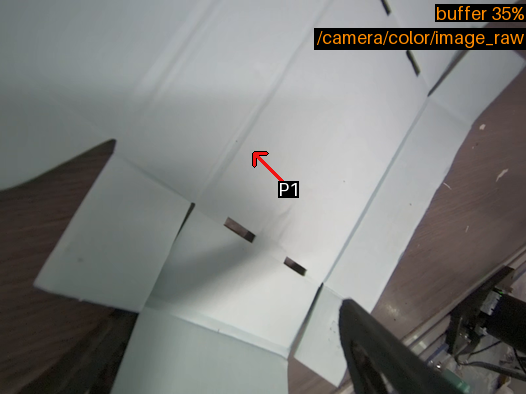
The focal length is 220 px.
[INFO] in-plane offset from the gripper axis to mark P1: right: 10 mm, up: 54 mm
